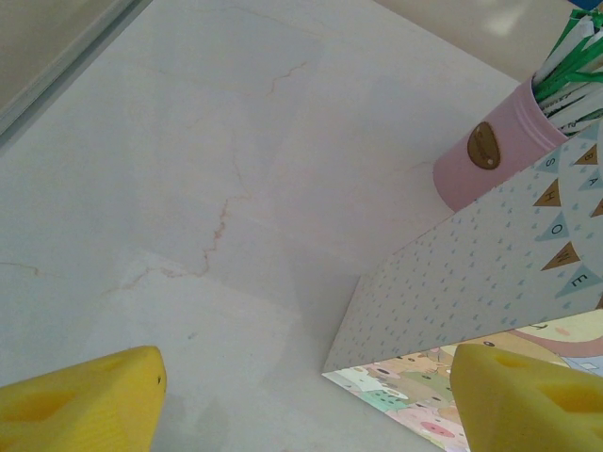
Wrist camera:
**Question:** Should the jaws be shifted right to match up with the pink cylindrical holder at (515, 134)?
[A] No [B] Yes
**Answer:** B

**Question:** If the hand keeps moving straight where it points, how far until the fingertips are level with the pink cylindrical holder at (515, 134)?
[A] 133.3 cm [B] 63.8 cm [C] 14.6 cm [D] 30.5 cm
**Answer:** D

